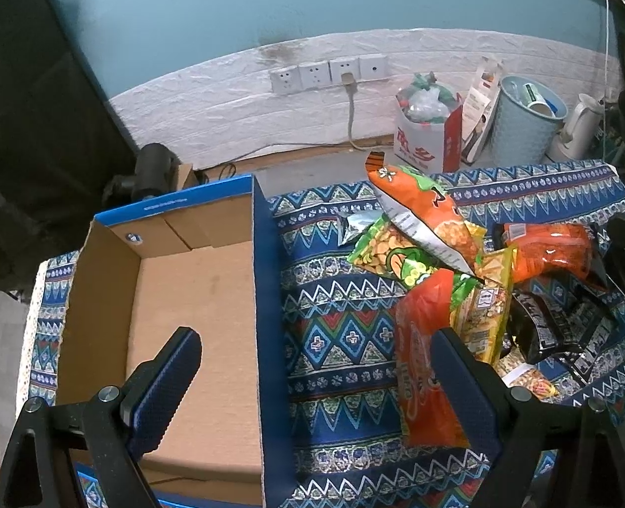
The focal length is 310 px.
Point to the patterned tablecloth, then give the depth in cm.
(341, 357), 28.6cm
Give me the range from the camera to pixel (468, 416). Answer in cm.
7.2cm
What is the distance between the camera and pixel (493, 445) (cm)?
5.5cm
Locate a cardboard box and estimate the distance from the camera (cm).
(261, 307), 24.3cm
